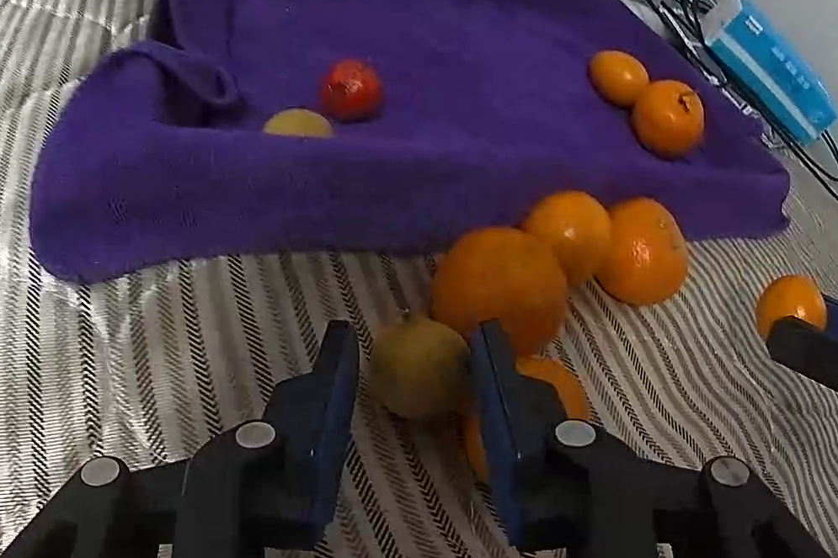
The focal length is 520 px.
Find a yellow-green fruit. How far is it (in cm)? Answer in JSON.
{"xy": [421, 378], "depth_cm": 11.8}
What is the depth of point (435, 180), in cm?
15.4
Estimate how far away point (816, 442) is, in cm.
16.6
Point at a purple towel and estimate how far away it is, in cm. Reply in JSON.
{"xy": [159, 165], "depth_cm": 12.0}
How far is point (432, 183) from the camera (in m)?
0.155
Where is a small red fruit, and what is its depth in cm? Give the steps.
Location: (350, 89)
Edges: (321, 90), (382, 90)
Apparent size = 382 - 321 = 61 px
True size ≈ 2.4 cm
Depth = focal length · true size / apparent size = 520 · 2.4 / 61 = 20.5 cm
